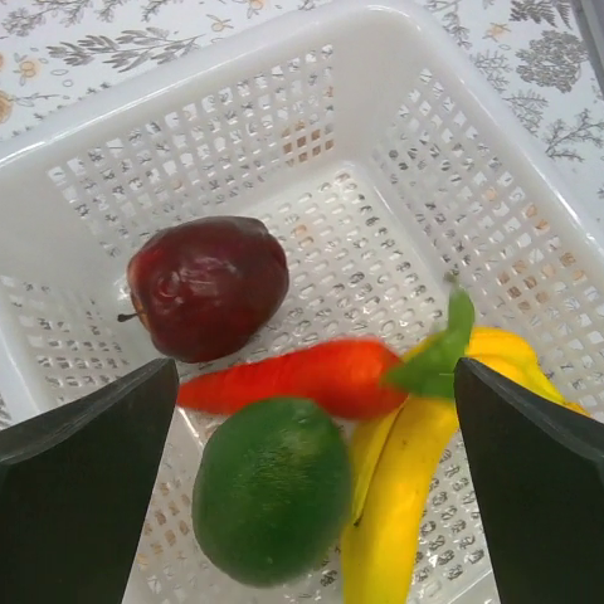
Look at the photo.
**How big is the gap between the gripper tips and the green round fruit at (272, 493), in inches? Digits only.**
2.7

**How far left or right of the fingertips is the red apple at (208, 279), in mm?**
left: 53

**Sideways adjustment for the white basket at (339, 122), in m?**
right: 0.013

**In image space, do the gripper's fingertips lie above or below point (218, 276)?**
below

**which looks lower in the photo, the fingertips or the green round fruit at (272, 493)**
the green round fruit at (272, 493)

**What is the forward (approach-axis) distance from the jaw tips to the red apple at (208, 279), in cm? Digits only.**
8.5

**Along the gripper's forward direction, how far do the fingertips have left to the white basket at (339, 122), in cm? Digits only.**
21.2

